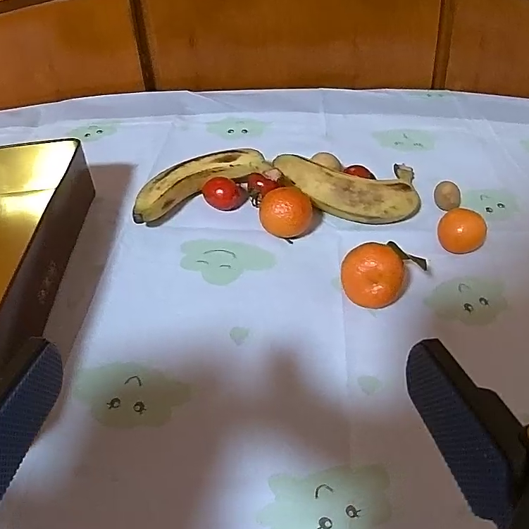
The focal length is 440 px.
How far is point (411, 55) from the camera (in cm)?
49.8
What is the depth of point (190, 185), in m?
0.36
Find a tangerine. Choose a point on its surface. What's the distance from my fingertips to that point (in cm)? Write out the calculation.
Where the fingertips would meet: pixel (236, 334), depth ≈ 12.9 cm
Tangerine: pixel (373, 274), depth ≈ 25.4 cm
Forward = object depth - fingertip depth = 25.4 - 12.9 = 12.5 cm
Right of the fingertips ≈ 8.5 cm
Down from the fingertips ≈ 0.0 cm
Straight-line distance = √(forward² + right² + down²) = √(12.5² + 8.5² + 0.0²) = 15.1 cm
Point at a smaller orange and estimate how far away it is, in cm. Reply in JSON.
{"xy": [463, 229], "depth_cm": 28.8}
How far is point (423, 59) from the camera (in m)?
0.50
